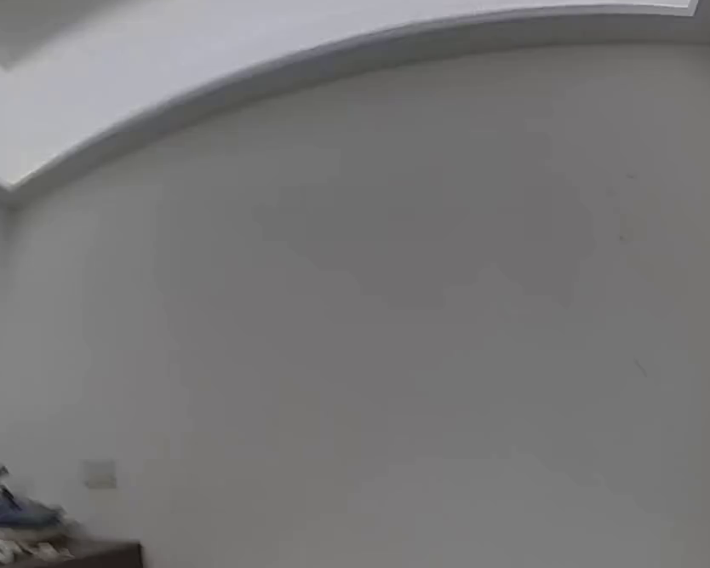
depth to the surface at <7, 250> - 2.1 metres
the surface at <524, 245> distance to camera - 1.4 metres
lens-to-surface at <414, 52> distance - 1.7 metres
